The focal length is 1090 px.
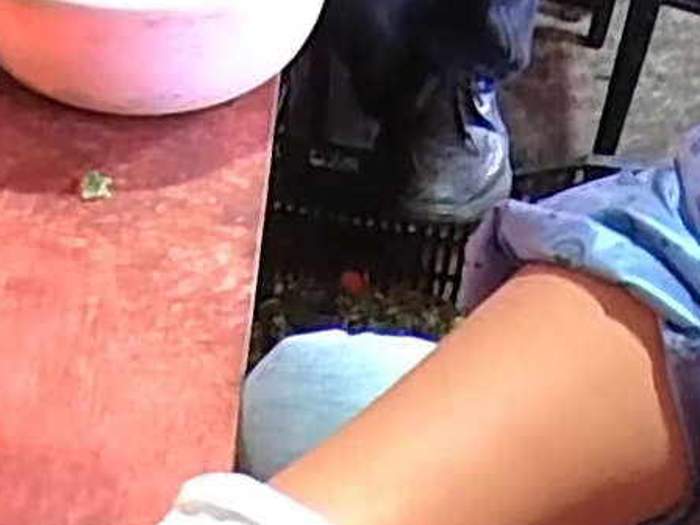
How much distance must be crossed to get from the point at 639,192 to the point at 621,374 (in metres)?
0.07

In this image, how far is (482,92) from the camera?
3.208 ft

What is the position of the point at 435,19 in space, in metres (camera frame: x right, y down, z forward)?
(0.066, -0.197, 0.905)

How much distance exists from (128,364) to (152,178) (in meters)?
0.14

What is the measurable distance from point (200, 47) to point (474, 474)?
356 millimetres

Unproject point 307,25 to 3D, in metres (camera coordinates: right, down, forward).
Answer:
(-0.026, -0.135, 0.628)

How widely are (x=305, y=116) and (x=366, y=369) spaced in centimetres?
77.5

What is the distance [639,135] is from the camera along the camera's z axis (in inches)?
55.13

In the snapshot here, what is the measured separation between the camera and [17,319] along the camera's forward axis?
1.706 ft

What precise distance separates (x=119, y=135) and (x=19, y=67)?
0.224 ft

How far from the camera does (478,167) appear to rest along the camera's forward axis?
94.8 cm

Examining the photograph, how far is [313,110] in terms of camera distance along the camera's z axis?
3.999ft

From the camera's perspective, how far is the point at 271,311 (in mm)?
1116

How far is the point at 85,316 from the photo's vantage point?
527 millimetres

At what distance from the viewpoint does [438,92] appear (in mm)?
955

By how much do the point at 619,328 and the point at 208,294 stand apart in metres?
0.27

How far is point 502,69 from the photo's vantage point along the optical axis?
3.177 feet

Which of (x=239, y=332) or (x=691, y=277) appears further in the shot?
(x=239, y=332)

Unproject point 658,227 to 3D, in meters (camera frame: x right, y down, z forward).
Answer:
(0.089, -0.010, 0.335)
